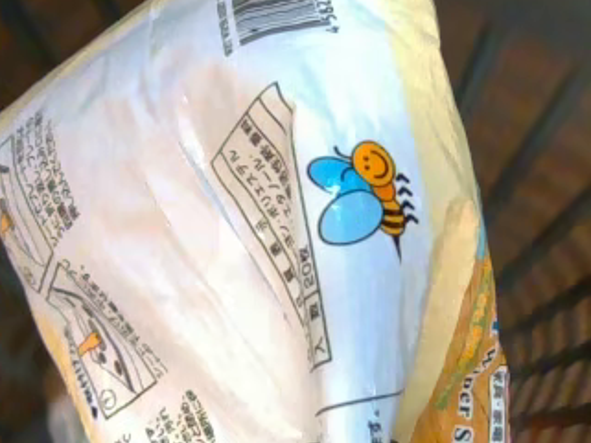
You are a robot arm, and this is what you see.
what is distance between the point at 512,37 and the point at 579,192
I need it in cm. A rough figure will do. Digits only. 8
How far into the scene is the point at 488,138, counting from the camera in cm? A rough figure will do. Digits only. 27
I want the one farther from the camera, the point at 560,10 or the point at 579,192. point at 579,192
